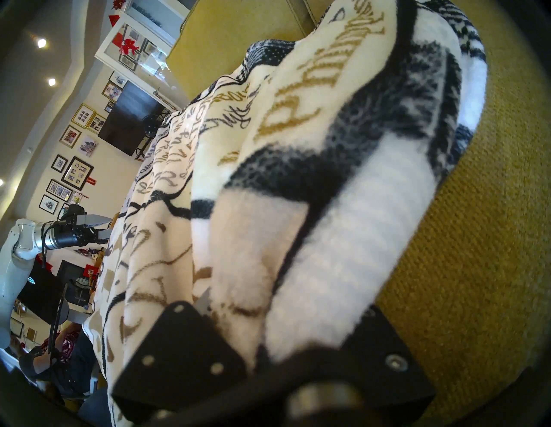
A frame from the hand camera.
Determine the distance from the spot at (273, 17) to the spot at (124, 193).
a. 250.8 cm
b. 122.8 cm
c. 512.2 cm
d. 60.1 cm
c
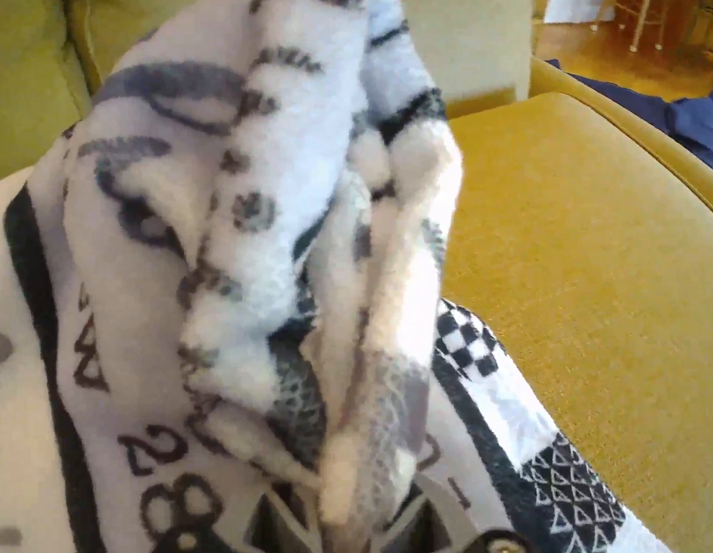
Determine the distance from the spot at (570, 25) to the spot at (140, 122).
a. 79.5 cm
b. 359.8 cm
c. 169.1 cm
b
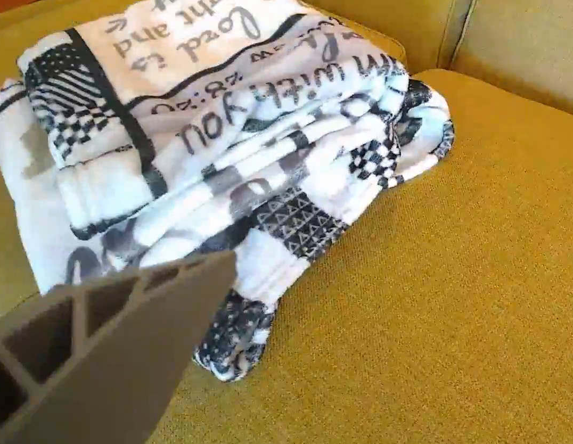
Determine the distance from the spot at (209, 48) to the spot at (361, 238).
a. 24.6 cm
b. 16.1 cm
a
